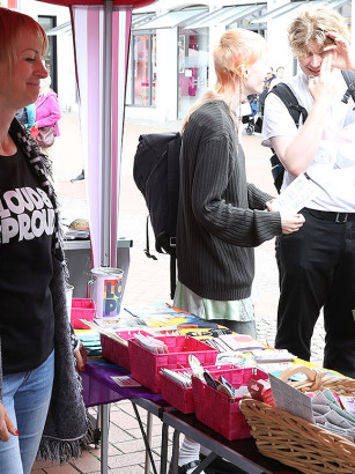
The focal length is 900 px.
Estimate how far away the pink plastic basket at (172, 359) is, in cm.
293.8
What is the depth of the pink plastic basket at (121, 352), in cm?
317.4
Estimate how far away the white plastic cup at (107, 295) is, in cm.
359.0
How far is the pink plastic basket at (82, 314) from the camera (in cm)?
355.5
